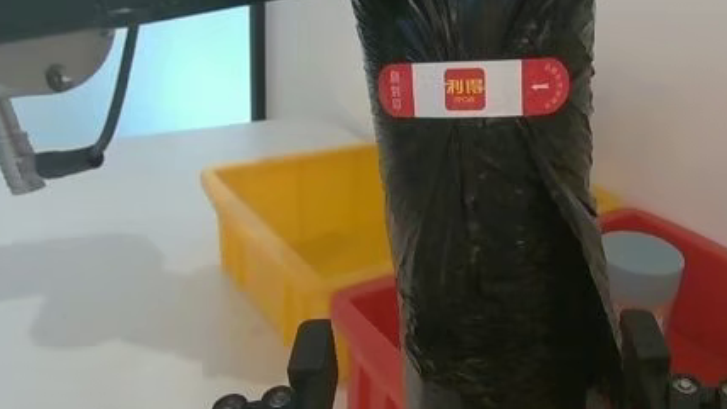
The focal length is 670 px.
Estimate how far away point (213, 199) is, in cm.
41.9
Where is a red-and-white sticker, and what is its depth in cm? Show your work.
Position in the image: (532, 87)
Edge pixels: (379, 93), (569, 86)
Size in the image = √((569 − 379)² + (93 − 86)²) = 190 px
True size ≈ 3.5 cm
Depth = focal length × true size / size in the image = 670 × 3.5 / 190 = 12.3 cm
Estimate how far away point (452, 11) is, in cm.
11.2
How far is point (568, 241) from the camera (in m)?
0.127
